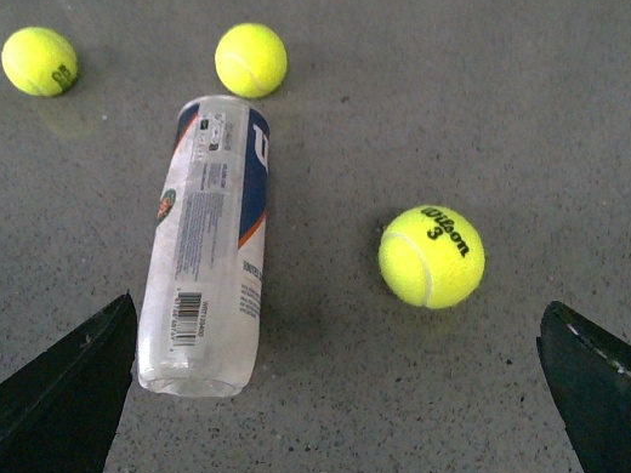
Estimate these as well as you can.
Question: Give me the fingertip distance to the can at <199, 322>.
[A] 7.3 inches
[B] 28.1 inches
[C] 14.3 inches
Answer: A

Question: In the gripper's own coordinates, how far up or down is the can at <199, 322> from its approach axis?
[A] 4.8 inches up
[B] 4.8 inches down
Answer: B

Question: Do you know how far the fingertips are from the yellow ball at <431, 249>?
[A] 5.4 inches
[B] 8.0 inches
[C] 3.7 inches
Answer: B

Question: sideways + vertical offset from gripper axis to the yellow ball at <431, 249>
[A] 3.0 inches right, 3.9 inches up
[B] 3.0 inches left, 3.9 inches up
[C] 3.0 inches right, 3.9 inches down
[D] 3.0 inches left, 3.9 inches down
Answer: C

